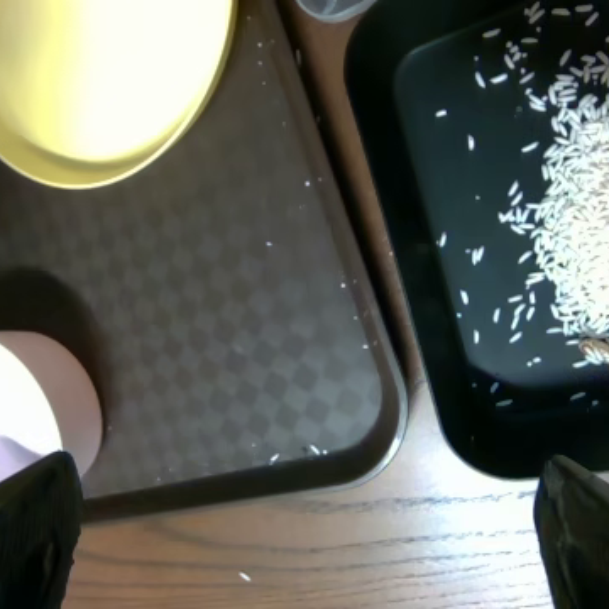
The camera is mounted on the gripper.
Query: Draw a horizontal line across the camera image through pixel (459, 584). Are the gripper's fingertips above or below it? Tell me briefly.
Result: The gripper's fingertips appear above pixel (459, 584) in the camera image.
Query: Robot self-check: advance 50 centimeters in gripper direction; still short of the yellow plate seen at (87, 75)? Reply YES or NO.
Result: NO
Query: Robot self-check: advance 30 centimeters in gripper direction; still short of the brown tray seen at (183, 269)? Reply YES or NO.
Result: NO
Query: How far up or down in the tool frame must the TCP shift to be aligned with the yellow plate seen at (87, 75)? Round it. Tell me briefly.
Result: It's 6 centimeters up.
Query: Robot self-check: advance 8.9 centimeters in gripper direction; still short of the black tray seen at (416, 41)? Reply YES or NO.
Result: YES
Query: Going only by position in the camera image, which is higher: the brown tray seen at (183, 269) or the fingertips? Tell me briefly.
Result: The brown tray seen at (183, 269) is higher in the camera image.
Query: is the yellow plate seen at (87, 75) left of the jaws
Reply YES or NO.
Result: YES
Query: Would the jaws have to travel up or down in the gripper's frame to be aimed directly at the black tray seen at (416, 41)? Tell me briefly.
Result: Move the gripper up.
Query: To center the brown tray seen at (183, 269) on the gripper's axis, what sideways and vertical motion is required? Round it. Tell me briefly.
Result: Go 6 centimeters to the left and 3 centimeters down.
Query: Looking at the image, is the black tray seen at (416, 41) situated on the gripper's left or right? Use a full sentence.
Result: Measured against the claw, the black tray seen at (416, 41) lies right.
